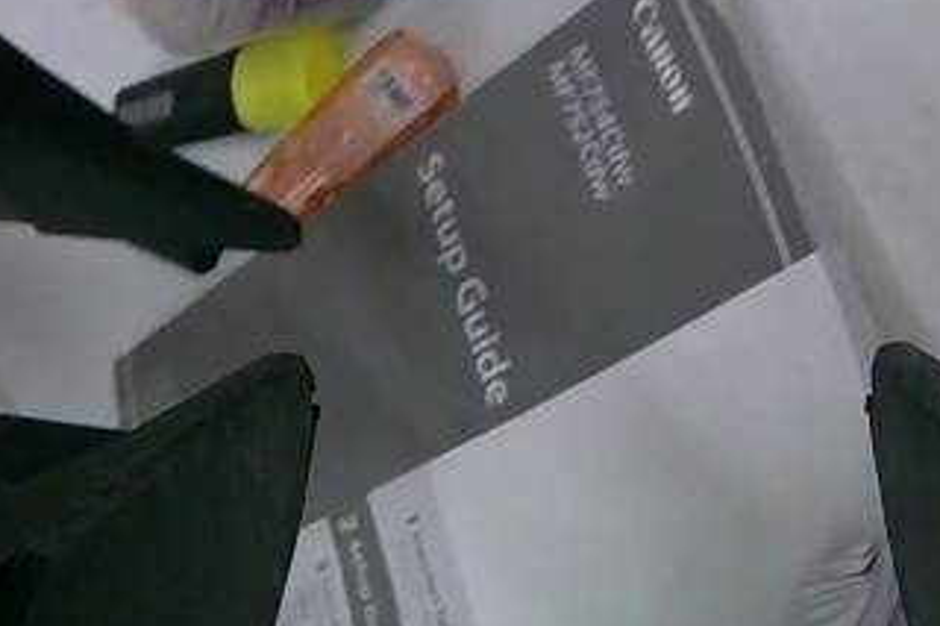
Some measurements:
Input: Should the robot shift its gripper right or left to close the space between the gripper and the yellow highlighter at [259, 77]?
Output: Left.
Input: moving the gripper 90 mm forward: do the fingertips end up past the yellow highlighter at [259, 77]? True or false?
Output: False.
